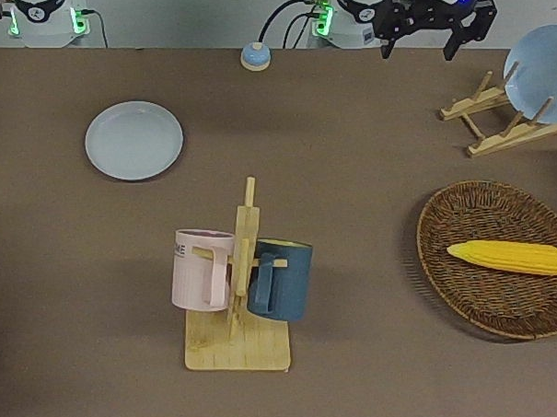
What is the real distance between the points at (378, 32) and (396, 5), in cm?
4.8
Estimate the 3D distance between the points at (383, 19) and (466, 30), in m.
0.128
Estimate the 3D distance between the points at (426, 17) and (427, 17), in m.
0.002
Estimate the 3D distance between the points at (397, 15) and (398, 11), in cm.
0.6
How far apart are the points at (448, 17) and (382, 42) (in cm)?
9.4
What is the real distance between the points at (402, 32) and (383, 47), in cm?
4.2
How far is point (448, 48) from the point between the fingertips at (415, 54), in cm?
4.5
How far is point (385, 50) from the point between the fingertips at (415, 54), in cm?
5.3
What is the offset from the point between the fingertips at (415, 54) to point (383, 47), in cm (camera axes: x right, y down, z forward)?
-5.4, -0.7, -2.3
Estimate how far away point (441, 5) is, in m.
0.698
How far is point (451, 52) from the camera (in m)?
0.803
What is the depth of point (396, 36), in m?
0.772
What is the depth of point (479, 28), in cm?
76.1
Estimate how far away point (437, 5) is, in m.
0.700
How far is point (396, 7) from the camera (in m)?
0.727
